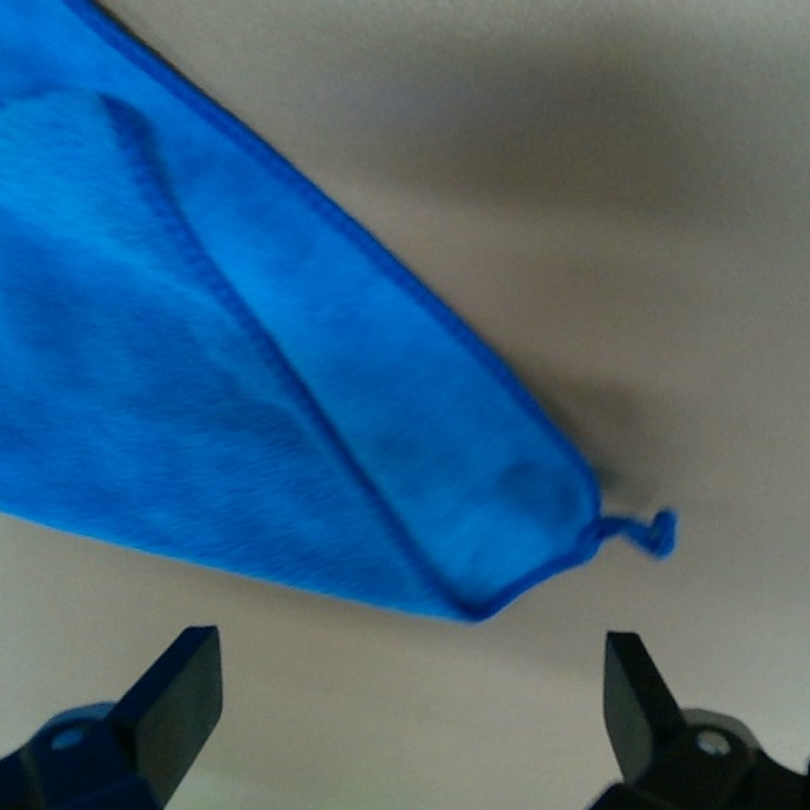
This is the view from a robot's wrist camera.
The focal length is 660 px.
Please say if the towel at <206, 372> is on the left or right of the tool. For alignment with the towel at <206, 372>, the direction of travel is left.
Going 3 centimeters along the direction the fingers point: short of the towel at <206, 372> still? Yes.
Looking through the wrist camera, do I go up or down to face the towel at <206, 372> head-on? Per the wrist feed, pointing the jaws at the towel at <206, 372> needs a move up.
